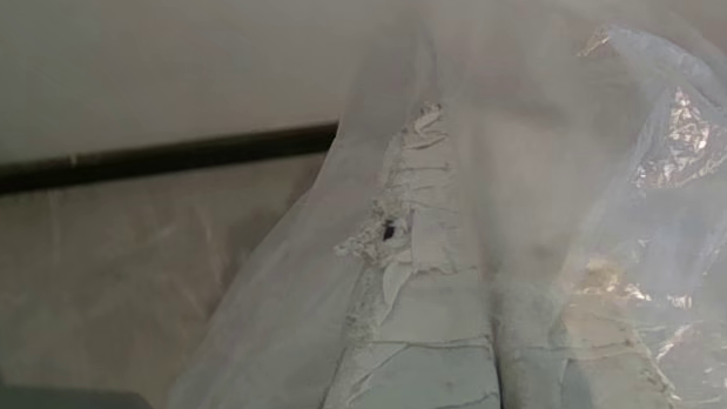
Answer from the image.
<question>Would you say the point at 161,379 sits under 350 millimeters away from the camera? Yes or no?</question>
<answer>No.</answer>
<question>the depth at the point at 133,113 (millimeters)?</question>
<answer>~755 millimeters.</answer>
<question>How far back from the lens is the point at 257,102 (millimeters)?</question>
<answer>~761 millimeters.</answer>
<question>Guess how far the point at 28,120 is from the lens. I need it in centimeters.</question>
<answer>~74.4 centimeters.</answer>
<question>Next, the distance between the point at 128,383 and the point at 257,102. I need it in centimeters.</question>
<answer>~29.6 centimeters.</answer>
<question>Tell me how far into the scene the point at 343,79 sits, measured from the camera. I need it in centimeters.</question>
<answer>~74.3 centimeters.</answer>
